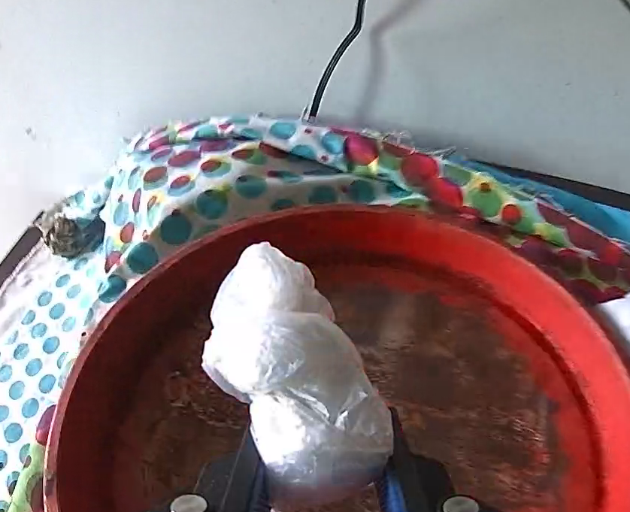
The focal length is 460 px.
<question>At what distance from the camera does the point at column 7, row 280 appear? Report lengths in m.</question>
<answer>~0.540 m</answer>
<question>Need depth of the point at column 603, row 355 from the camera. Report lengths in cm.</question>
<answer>~23.3 cm</answer>
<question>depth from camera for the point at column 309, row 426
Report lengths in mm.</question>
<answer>~96 mm</answer>
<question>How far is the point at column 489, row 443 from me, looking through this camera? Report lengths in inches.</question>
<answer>~9.1 in</answer>
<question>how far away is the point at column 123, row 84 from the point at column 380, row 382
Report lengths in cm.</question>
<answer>~42.8 cm</answer>
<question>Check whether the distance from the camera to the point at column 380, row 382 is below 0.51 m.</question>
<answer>yes</answer>
